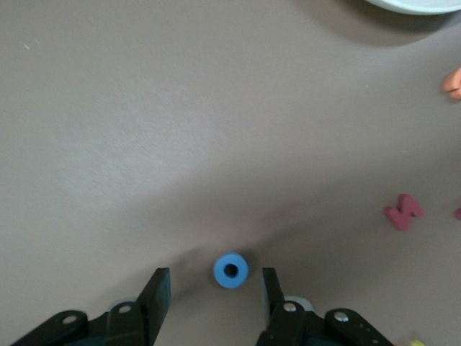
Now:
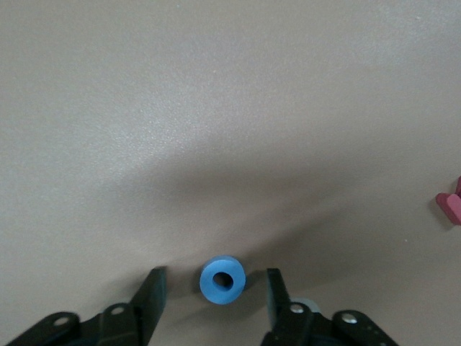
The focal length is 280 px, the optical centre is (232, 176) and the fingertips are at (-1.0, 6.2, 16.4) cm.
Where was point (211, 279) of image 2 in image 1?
[222, 269]
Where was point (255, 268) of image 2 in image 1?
[255, 261]
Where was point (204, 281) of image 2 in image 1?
[217, 270]
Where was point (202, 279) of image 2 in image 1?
[214, 269]
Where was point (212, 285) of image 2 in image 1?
[223, 273]
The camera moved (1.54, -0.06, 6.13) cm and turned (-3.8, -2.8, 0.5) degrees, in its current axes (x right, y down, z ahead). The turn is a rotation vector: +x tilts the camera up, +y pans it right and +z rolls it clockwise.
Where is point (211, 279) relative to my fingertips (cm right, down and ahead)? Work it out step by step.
Same point in image 1: (222, 269)
Lens distortion: small
Without the rotation = (222, 269) rotated by (3.8, 2.8, -0.5) degrees = (236, 249)
Parallax in y = 249 - 279 = -30 px
Pixels from centre = 249 - 176 = 73 px
Depth = (focal length · move down - pixels from centre · move ahead) / parallax = (280 · (-0.06) - 73 · 6.13) / (-30) = (-16.8 - 447.49) / (-30) = -464.29 / (-30) = 15.5 cm
Right of the camera = (x - centre x) · depth / focal length = (211 - 232) · 15.5 / 280 = -1.2 cm
Down from the camera = (y - centre y) · depth / focal length = (279 - 176) · 15.5 / 280 = 5.7 cm
Offset = (right, down, depth) - fingertips = (-1.2, 5.7, 15.5) - (-1.0, 6.2, 16.4) = (-0.2, -0.5, -0.9) cm
Would the fingertips close on that exact spot? yes
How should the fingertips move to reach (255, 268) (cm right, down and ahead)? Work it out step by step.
Same point in image 1: (255, 261)
Lens distortion: small
Without the rotation = (255, 261) rotated by (3.8, 2.8, -0.5) degrees = (269, 241)
Parallax in y = 241 - 268 = -27 px
Pixels from centre = 241 - 176 = 65 px
Depth = (focal length · move down - pixels from centre · move ahead) / parallax = (280 · (-0.06) - 65 · 6.13) / (-27) = (-16.8 - 398.45) / (-27) = -415.25 / (-27) = 15.4 cm
Right of the camera = (x - centre x) · depth / focal length = (255 - 232) · 15.4 / 280 = 1.3 cm
Down from the camera = (y - centre y) · depth / focal length = (268 - 176) · 15.4 / 280 = 5.1 cm
Offset = (right, down, depth) - fingertips = (1.3, 5.1, 15.4) - (-1.0, 6.2, 16.4) = (2.3, -1.1, -1.0) cm
Would the fingertips close on that exact spot? maybe
